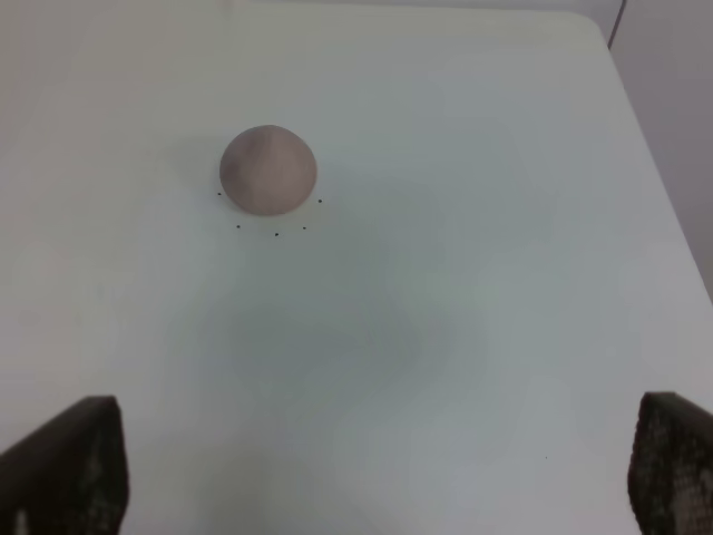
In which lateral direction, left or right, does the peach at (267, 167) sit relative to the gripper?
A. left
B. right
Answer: A. left
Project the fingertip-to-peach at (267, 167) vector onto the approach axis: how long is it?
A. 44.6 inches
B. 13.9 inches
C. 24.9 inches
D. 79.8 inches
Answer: B. 13.9 inches
